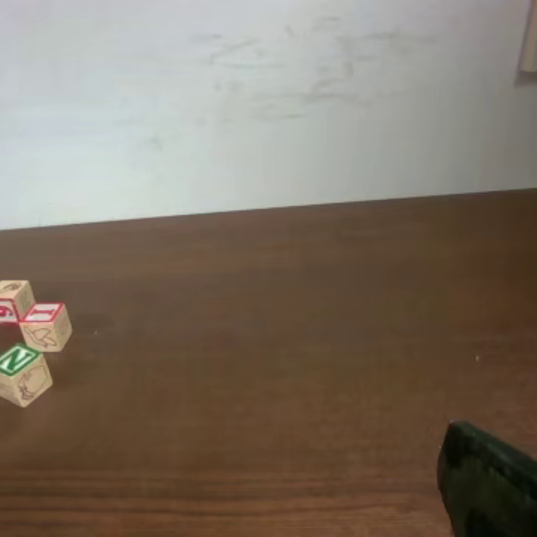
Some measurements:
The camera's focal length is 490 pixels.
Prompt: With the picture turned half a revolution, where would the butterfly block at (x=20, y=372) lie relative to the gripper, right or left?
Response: right

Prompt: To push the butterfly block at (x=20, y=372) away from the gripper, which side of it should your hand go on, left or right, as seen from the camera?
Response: right

